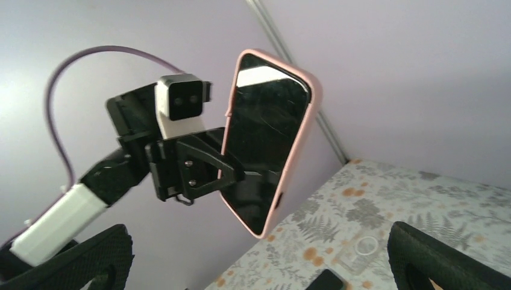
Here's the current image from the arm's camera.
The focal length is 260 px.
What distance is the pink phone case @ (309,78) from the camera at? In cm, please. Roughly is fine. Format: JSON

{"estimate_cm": 15}

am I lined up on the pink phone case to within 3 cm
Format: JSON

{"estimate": false}

